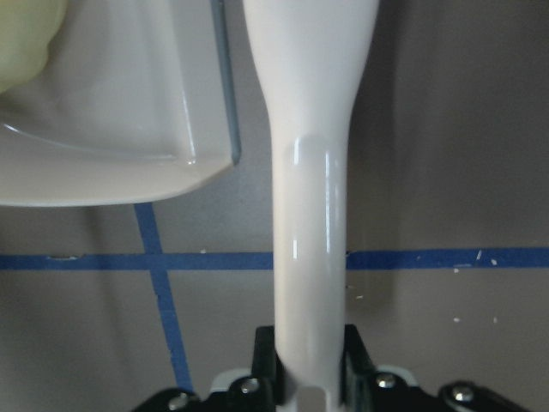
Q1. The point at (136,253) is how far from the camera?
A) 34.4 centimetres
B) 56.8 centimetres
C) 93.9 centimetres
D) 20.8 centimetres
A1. D

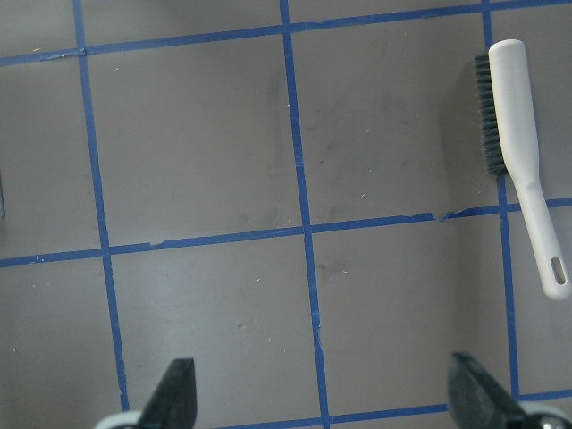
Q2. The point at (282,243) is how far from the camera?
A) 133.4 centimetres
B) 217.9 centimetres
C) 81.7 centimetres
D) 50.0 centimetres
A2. D

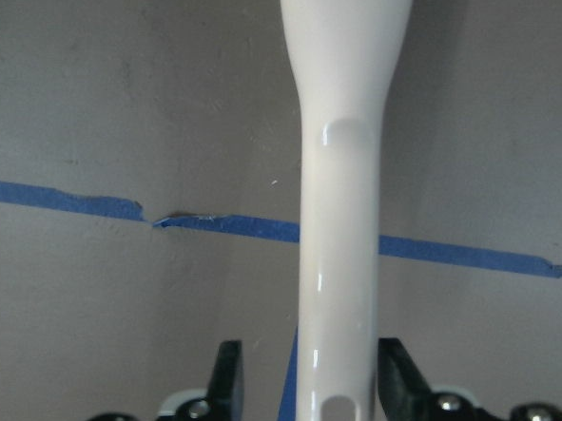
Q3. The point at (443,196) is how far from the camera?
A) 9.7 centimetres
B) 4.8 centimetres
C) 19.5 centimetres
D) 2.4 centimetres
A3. C

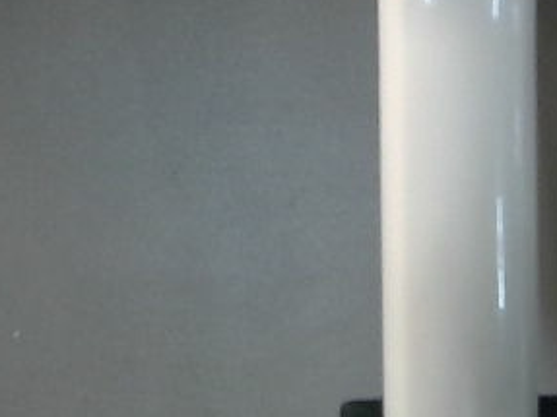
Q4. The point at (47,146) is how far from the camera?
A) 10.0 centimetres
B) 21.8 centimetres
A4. B

